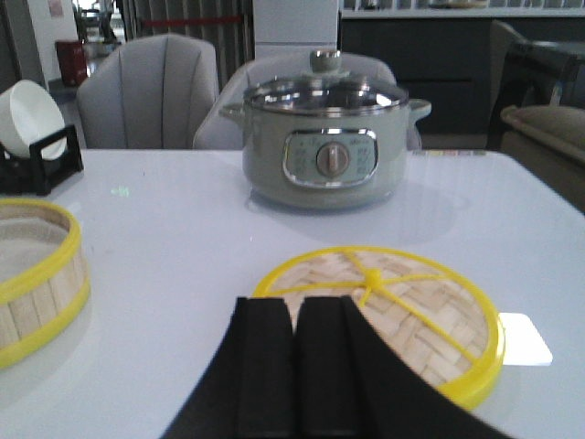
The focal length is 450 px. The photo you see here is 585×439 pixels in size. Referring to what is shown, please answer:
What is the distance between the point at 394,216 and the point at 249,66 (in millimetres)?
590

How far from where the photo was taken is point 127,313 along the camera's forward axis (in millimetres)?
428

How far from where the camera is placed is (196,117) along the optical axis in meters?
1.443

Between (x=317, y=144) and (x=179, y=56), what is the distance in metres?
1.094

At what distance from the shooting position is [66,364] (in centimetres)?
36.8

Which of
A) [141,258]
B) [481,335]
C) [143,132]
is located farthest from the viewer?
[143,132]

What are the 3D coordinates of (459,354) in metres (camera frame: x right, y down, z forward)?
(0.127, 0.109, 0.339)

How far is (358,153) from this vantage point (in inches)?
22.41

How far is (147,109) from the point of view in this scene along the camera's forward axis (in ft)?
5.091

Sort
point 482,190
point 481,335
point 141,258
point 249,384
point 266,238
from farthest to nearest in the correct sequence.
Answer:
point 482,190, point 266,238, point 141,258, point 481,335, point 249,384

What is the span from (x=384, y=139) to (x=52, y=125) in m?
0.538

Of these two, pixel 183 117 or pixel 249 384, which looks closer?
pixel 249 384

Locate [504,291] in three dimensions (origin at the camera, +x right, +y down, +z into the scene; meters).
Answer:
(0.217, 0.083, 0.458)

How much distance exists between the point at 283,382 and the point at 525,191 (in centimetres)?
72.1

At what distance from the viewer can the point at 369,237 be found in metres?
0.565

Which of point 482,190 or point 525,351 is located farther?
point 482,190

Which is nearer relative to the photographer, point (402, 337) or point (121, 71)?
point (402, 337)

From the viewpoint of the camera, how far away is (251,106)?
60.2 cm

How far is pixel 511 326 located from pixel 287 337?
0.375 meters

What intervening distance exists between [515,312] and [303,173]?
0.284 meters

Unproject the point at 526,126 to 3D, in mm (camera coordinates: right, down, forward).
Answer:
(806, -280, 1548)

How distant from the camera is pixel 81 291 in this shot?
0.433m

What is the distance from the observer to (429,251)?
0.533 m
